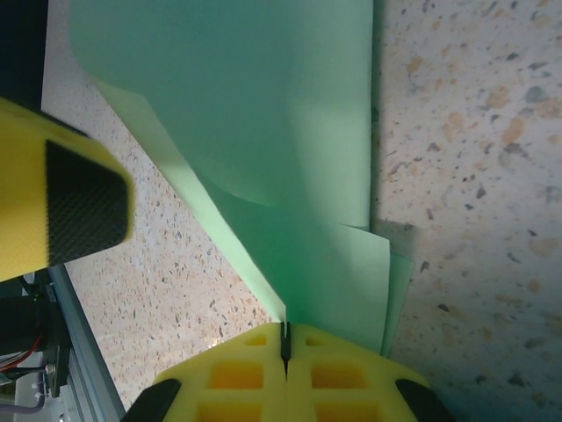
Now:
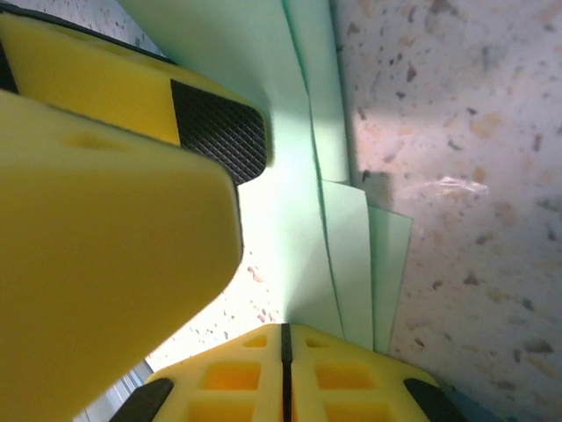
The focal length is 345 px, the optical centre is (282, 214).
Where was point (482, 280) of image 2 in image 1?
[527, 381]
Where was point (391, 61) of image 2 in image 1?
[464, 179]
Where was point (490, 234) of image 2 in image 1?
[539, 340]
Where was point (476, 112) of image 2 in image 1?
[536, 234]
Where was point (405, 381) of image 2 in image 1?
on the gripper
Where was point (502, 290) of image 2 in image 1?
[547, 396]
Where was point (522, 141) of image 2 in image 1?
out of view
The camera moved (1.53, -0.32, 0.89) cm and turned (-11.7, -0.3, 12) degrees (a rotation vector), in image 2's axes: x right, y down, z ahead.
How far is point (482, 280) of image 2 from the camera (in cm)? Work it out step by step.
Match in image 1: (527, 381)
Lens distortion: small
With the camera's turn undone = (527, 381) rotated by (11.7, 0.3, -12) degrees = (536, 252)
Disparity in x = 536 - 482 = 54 px
Pixels from centre = 536 - 282 = 254 px
Depth = (focal length × move right - pixels from centre × move ahead) / disparity = (345 × 1.53 - 254 × 0.89) / 54 = (527.85 - 226.06) / 54 = 301.79 / 54 = 5.6 cm
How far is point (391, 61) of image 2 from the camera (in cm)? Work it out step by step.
Match in image 1: (464, 179)
Lens distortion: small
With the camera's turn undone = (464, 179) rotated by (11.7, 0.3, -12) degrees = (457, 65)
Disparity in x = 457 - 391 = 66 px
Pixels from centre = 457 - 282 = 175 px
Depth = (focal length × move right - pixels from centre × move ahead) / disparity = (345 × 1.53 - 175 × 0.89) / 66 = (527.85 - 155.75) / 66 = 372.1 / 66 = 5.6 cm
